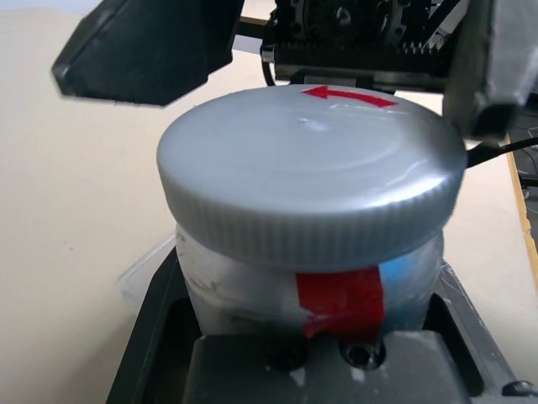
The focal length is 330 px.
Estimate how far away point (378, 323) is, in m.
0.064
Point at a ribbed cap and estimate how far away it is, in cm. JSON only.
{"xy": [307, 178], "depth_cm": 5.8}
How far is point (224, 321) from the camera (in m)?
0.070
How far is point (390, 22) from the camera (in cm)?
11.8
